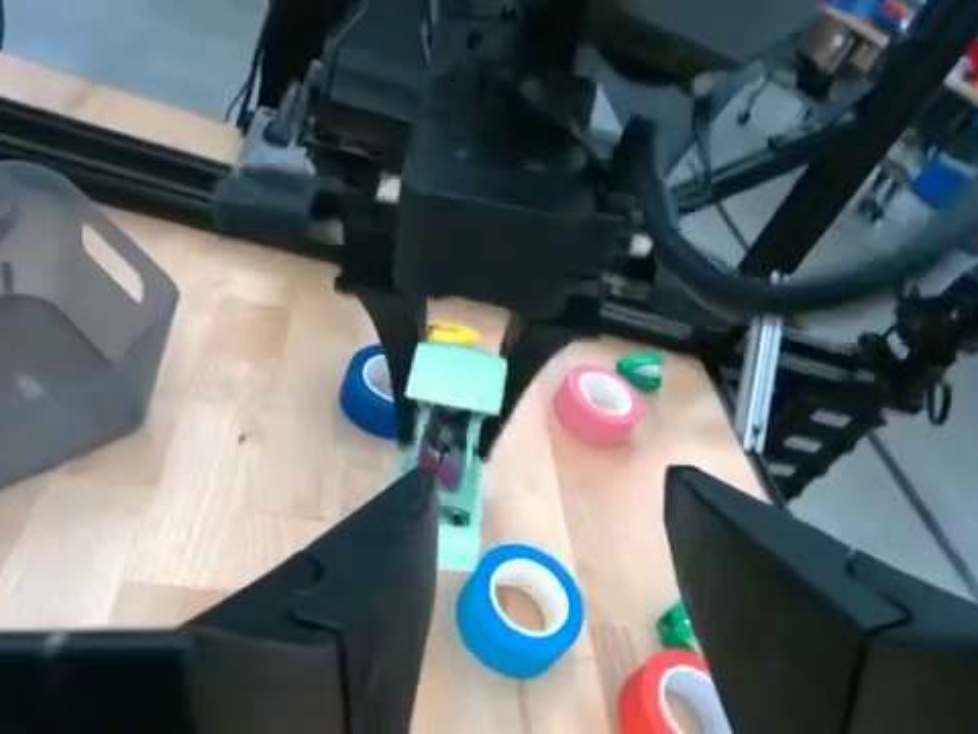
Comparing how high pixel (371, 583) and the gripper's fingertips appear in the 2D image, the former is lower.
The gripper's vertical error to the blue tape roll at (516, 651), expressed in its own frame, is 0.177 meters down.
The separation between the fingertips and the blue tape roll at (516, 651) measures 0.235 meters.
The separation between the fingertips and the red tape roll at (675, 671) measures 0.275 meters.
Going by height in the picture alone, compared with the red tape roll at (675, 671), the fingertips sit higher.
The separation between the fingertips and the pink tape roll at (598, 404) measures 0.387 meters.
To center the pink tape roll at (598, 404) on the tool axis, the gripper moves 0.070 meters right and 0.133 meters down.
